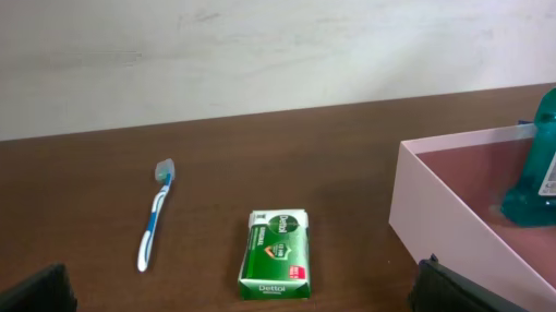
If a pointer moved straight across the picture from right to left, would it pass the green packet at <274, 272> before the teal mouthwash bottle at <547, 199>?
no

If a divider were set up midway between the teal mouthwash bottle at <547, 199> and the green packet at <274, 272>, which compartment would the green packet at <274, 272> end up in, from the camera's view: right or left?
left

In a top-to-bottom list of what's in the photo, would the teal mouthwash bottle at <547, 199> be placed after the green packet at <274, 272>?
no

